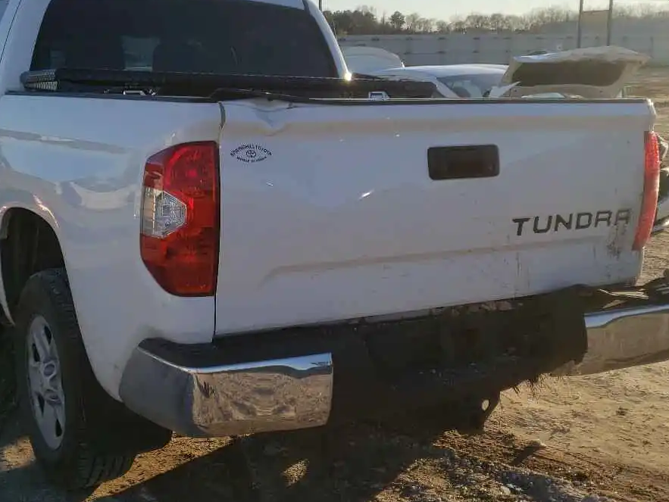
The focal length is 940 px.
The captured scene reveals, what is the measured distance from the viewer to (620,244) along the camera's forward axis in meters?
3.80

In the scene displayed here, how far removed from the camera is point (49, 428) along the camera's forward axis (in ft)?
12.5

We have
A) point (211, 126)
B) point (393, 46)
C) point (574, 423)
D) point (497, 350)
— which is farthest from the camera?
point (393, 46)

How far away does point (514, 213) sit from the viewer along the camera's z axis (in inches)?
136

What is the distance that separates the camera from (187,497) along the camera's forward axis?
3811 mm

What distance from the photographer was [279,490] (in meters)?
3.90

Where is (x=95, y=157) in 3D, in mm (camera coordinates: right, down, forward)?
(-823, -321, 3182)

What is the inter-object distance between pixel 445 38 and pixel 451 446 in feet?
174

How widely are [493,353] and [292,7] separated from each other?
266 centimetres

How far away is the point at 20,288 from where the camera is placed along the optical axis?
4.16m

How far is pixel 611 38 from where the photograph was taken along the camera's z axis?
201ft

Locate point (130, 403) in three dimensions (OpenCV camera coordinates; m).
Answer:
(-0.66, 0.50, 3.00)

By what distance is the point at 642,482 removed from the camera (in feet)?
13.2

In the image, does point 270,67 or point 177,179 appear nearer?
point 177,179

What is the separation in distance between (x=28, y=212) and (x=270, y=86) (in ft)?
3.88

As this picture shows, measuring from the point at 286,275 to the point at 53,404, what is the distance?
1355 mm

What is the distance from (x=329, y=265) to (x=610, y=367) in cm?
127

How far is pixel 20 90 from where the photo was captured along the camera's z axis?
4130 millimetres

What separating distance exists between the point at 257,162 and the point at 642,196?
170 centimetres

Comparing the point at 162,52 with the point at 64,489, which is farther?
the point at 162,52

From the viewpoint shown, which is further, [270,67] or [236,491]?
[270,67]

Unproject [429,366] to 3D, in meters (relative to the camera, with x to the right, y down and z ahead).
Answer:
(0.33, 0.41, 3.33)

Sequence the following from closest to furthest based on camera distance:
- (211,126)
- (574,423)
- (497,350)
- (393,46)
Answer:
1. (211,126)
2. (497,350)
3. (574,423)
4. (393,46)
